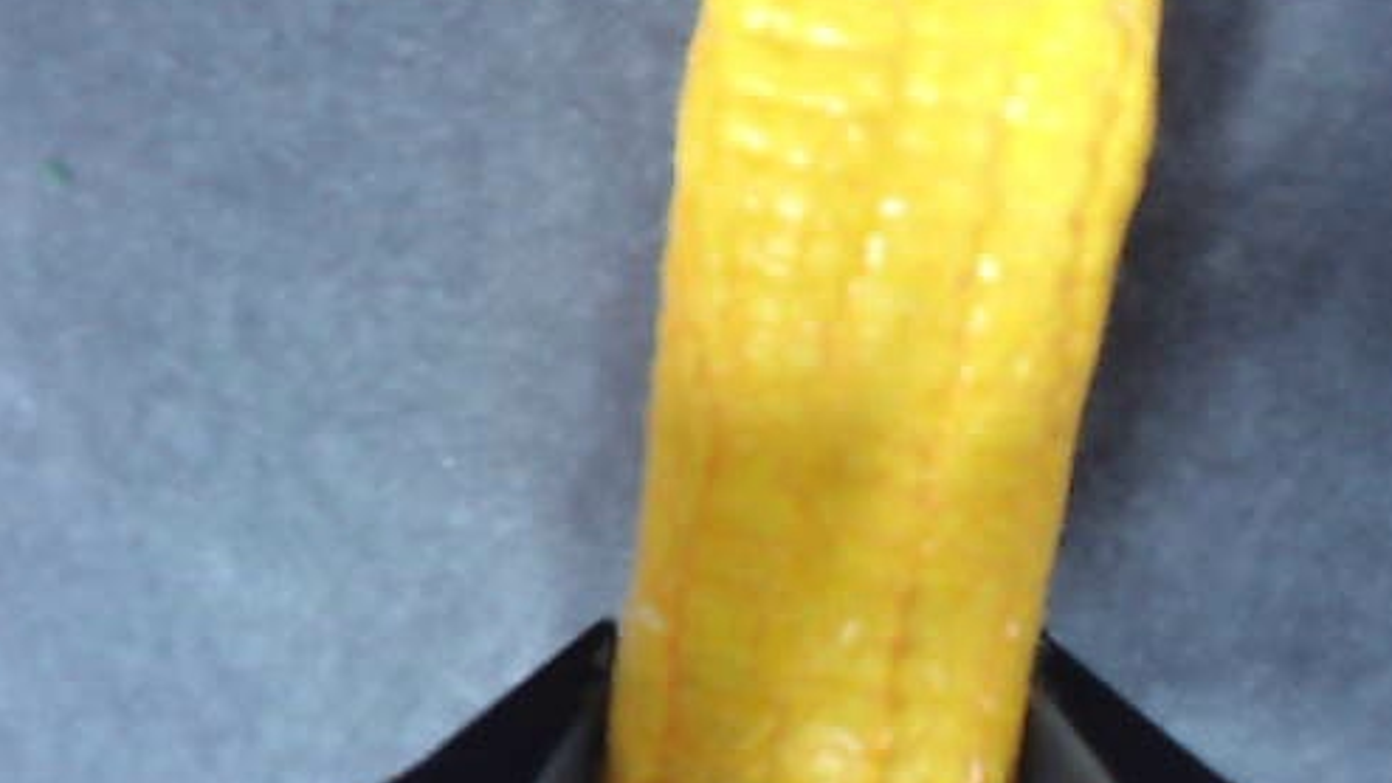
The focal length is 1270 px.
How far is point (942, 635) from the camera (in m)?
0.10
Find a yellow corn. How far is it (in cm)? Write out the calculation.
Location: (920, 114)
Edge pixels: (655, 380), (1074, 429)
Apparent span = sqrt((1074 - 655)^2 + (429 - 380)^2) = 422 px
Physical span ≈ 3.4 cm
Depth = focal length * physical span / apparent span = 1270 * 3.4 / 422 = 10.2 cm
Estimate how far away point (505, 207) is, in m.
0.14
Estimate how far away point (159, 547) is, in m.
0.15
